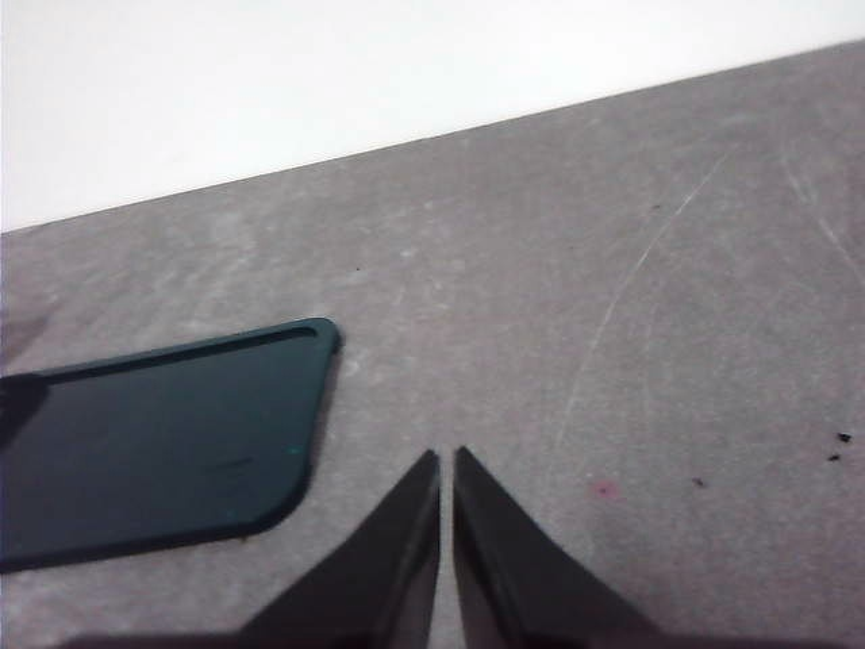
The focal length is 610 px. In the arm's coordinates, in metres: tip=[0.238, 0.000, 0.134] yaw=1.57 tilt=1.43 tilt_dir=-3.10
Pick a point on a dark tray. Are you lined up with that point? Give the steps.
Dark tray: pixel (150, 438)
Where the gripper would land, going straight down: below the picture
Gap right in the picture ≈ -0.195 m
Gap up in the picture ≈ 0.172 m
Picture right, in the arm's axes = (cos(yaw), sin(yaw)) = (cos(1.57), sin(1.57)) = (0.001, 1.000)
Picture up, in the arm's axes = (-sin(yaw), cos(yaw)) = (-1.000, 0.001)
Move = gap right × picture right + gap up × picture up = -0.195 × (0.001, 1.000) + 0.172 × (-1.000, 0.001) = (-0.172, -0.195) m
Target = tip + move = (0.238, 0.000) + (-0.172, -0.195) = (0.066, -0.195) m
Distance to move = √((-0.172)² + (-0.195)²) = 0.260 m
Lined up (within 0.02 m)? 0.260 ≥ 0.02, so no
